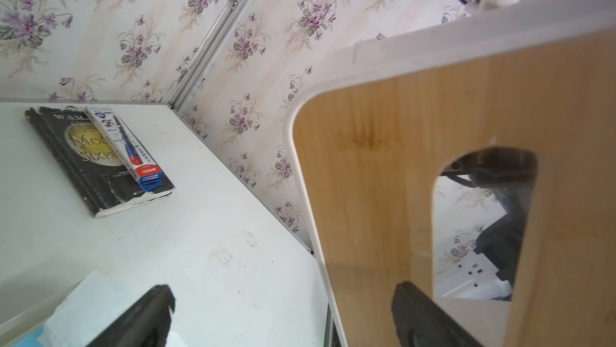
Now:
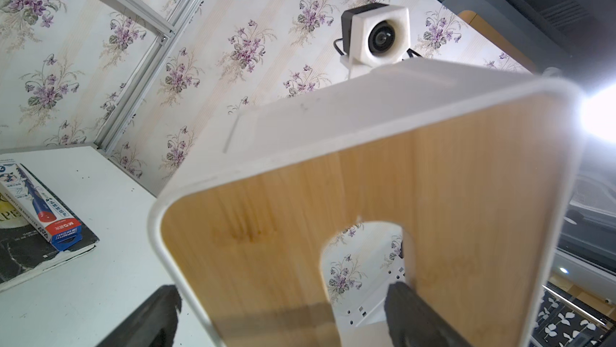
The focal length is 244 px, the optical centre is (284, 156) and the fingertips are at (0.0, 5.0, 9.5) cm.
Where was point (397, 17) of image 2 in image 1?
out of view
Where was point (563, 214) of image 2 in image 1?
out of view
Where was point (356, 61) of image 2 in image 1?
[490, 5]
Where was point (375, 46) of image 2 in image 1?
out of view
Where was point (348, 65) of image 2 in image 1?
[477, 11]
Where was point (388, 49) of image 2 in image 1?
out of view
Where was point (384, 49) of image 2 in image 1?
out of view
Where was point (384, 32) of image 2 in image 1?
out of view
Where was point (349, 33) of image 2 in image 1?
out of view
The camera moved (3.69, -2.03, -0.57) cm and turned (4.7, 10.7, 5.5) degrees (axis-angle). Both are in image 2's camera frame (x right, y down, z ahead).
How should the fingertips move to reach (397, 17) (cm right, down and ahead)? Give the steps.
Match in image 1: out of view, so can't triangulate
Depth ~ 16.8 cm
Right of the camera ~ 7.8 cm
Down from the camera ~ -9.0 cm
Offset = (right, down, depth) - fingertips = (7.8, -9.0, 16.8) - (0.0, 5.0, 9.5) = (7.8, -14.0, 7.3) cm
Between the fingers? no
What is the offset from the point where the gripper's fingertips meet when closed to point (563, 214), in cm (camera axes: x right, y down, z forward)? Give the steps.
Match in image 1: out of view, so can't triangulate
Depth ~ 8.1 cm
Right of the camera = (x - centre x) * depth / focal length = (563 - 284) * 8.1 / 244 = 9.3 cm
Down from the camera = (y - centre y) * depth / focal length = (214 - 156) * 8.1 / 244 = 1.9 cm
Offset = (right, down, depth) - fingertips = (9.3, 1.9, 8.1) - (0.0, 5.0, 9.5) = (9.3, -3.1, -1.4) cm
Between the fingers? no
